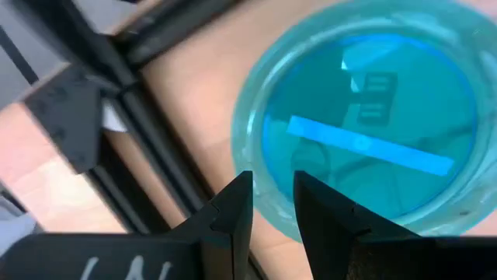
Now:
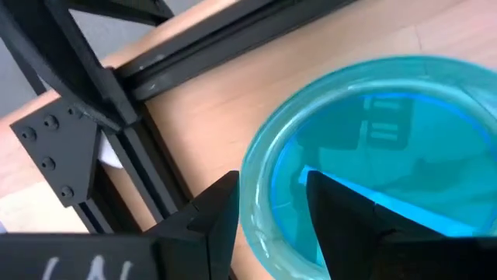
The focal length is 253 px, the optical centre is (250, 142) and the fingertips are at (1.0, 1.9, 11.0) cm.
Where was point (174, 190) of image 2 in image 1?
[175, 151]
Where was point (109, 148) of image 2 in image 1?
[111, 111]
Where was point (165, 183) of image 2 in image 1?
[165, 142]
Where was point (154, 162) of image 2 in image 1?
[153, 123]
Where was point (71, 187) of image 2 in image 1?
[81, 155]
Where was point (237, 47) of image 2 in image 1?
[220, 4]
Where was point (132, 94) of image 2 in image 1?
[127, 58]
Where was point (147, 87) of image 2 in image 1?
[140, 50]
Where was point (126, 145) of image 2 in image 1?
[127, 108]
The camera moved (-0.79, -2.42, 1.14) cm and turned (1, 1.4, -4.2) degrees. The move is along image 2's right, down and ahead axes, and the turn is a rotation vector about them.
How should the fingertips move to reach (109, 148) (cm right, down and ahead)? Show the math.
Same point in image 1: (111, 111)
Lens distortion: small
With the camera's turn undone = (111, 111) rotated by (-1, -1.4, 4.2) degrees = (106, 105)
Parallax in y = 105 - 148 = -43 px
Pixels from centre = 105 - 142 = -37 px
Depth = (focal length × move down - pixels from centre × move ahead) / parallax = (253 × (-2.42) - (-37) × 1.14) / (-43) = (-612.26 - (-42.18)) / (-43) = -570.08 / (-43) = 13.3 cm
Right of the camera = (x - centre x) × depth / focal length = (109 - 250) × 13.3 / 253 = -7.4 cm
Down from the camera = (y - centre y) × depth / focal length = (148 - 142) × 13.3 / 253 = 0.3 cm
From the fingertips = (right, down, depth) - fingertips = (-7.4, 0.3, 13.3) - (1.0, 1.9, 11.0) = (-8.4, -1.6, 2.3) cm
Would the fingertips close on that exact spot? no
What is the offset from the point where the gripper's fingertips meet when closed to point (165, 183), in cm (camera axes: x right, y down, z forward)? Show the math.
Same point in image 1: (165, 142)
Lens distortion: small
With the camera's turn undone = (165, 142) rotated by (-1, -1.4, 4.2) degrees = (158, 140)
Parallax in y = 140 - 183 = -43 px
Pixels from centre = 140 - 142 = -2 px
Depth = (focal length × move down - pixels from centre × move ahead) / parallax = (253 × (-2.42) - (-2) × 1.14) / (-43) = (-612.26 - (-2.28)) / (-43) = -609.98 / (-43) = 14.2 cm
Right of the camera = (x - centre x) × depth / focal length = (165 - 250) × 14.2 / 253 = -4.8 cm
Down from the camera = (y - centre y) × depth / focal length = (183 - 142) × 14.2 / 253 = 2.3 cm
From the fingertips = (right, down, depth) - fingertips = (-4.8, 2.3, 14.2) - (1.0, 1.9, 11.0) = (-5.8, 0.4, 3.2) cm
Would the fingertips close on that exact spot? no
